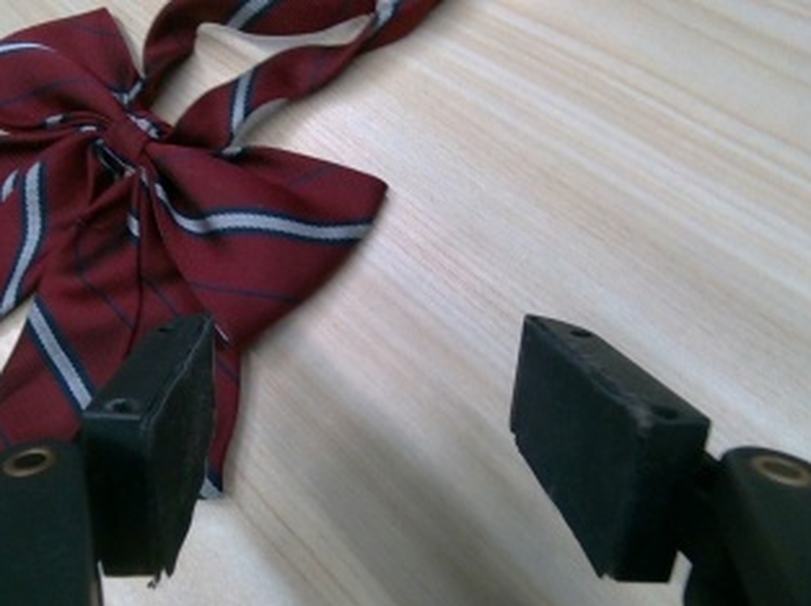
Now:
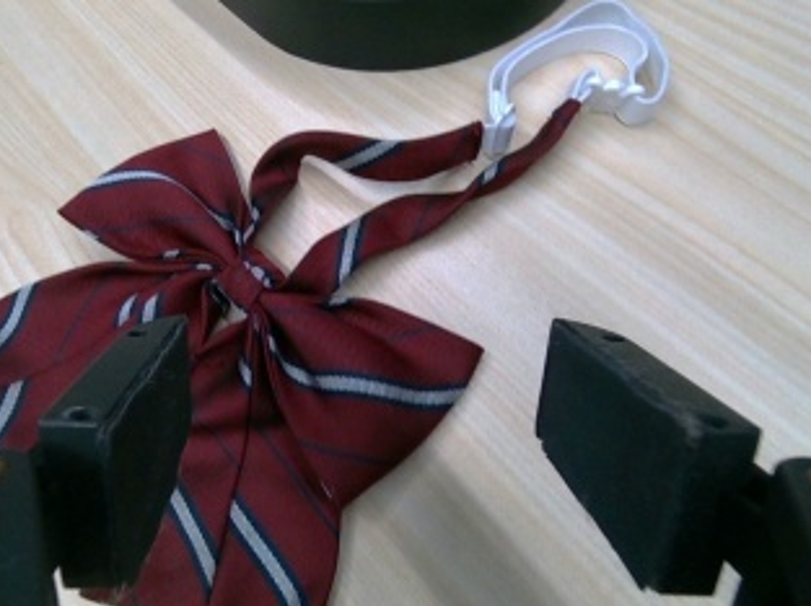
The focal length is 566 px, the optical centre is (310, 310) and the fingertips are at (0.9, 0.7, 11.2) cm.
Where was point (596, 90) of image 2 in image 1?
out of view
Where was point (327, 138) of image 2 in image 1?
out of view
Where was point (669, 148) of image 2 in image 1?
out of view
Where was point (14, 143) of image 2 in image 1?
out of view
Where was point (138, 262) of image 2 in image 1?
[20, 134]
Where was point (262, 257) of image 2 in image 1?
[150, 114]
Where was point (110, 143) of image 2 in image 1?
out of view
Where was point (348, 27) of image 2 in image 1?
out of view
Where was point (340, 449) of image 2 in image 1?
[236, 287]
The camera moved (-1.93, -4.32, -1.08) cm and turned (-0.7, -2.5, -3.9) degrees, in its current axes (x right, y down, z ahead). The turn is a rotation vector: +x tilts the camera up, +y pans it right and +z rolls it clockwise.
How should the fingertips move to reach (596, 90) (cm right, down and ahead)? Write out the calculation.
In image 1: out of view, so can't triangulate
Estimated depth ≈ 17.2 cm
Right of the camera = (x - centre x) * depth / focal length = (596 - 310) * 17.2 / 566 = 8.7 cm
Down from the camera = (y - centre y) * depth / focal length = (90 - 310) * 17.2 / 566 = -6.7 cm
Offset = (right, down, depth) - fingertips = (8.7, -6.7, 17.2) - (0.9, 0.7, 11.2) = (7.8, -7.4, 6.0) cm
If I closed now, would that point be between the fingertips? no
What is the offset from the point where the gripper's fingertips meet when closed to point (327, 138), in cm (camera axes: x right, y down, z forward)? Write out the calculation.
In image 1: out of view, so can't triangulate
Estimated depth ≈ 17.2 cm
Right of the camera = (x - centre x) * depth / focal length = (327 - 310) * 17.2 / 566 = 0.5 cm
Down from the camera = (y - centre y) * depth / focal length = (138 - 310) * 17.2 / 566 = -5.2 cm
Offset = (right, down, depth) - fingertips = (0.5, -5.2, 17.2) - (0.9, 0.7, 11.2) = (-0.4, -5.9, 6.0) cm
If I closed now, would that point be between the fingertips? no
